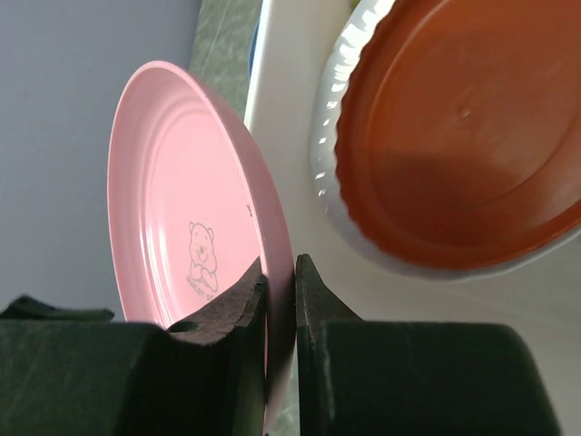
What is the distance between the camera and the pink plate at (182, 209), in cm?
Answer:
Roughly 21.4 cm
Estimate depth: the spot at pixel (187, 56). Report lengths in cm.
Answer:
Roughly 76.1 cm
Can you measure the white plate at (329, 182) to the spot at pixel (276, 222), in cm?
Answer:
Roughly 14.7 cm
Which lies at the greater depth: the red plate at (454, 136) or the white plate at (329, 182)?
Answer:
The white plate
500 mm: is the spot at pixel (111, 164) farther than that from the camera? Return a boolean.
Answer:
False
